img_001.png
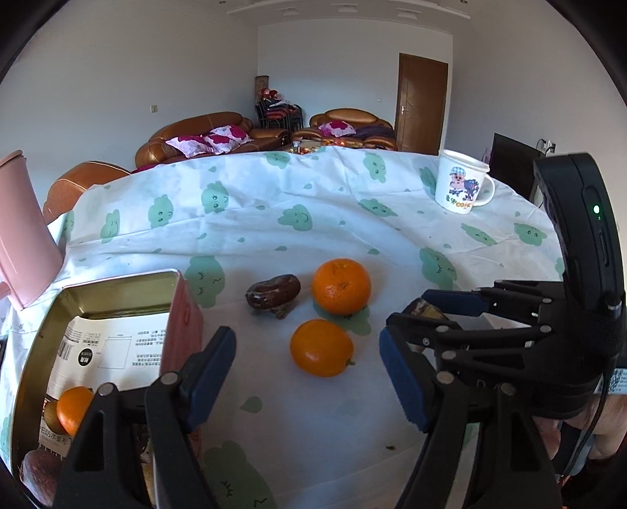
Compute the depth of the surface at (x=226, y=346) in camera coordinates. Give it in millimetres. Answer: 97
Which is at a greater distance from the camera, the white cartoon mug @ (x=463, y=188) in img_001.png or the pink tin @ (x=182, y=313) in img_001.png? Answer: white cartoon mug
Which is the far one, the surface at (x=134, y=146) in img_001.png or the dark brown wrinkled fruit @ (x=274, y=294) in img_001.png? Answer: surface at (x=134, y=146) in img_001.png
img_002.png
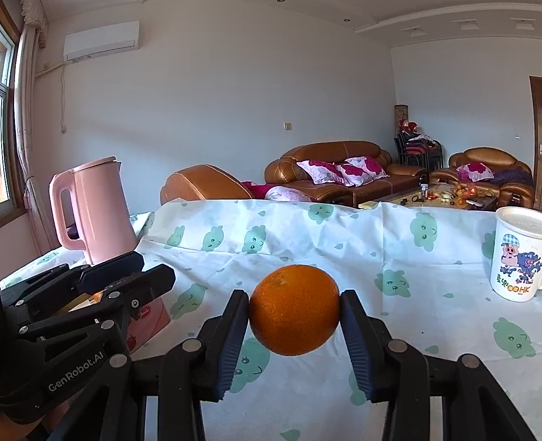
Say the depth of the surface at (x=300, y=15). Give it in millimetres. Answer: 2701
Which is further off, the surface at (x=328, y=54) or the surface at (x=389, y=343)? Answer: surface at (x=328, y=54)
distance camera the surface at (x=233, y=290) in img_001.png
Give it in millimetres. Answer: 205
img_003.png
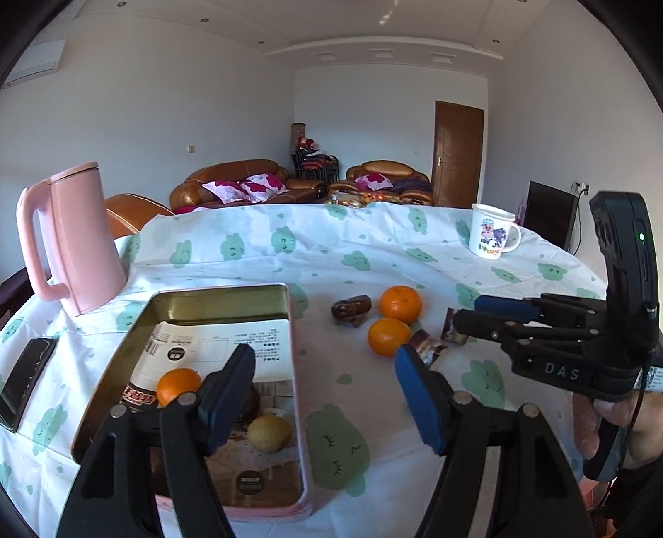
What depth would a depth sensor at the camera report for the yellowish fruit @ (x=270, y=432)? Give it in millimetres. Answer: 130
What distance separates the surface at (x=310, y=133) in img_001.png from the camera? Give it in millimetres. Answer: 3064
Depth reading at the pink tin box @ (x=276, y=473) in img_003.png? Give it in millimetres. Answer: 125
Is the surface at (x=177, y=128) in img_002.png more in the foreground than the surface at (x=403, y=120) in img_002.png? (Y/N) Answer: Y.
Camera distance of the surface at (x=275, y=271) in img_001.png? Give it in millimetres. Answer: 226
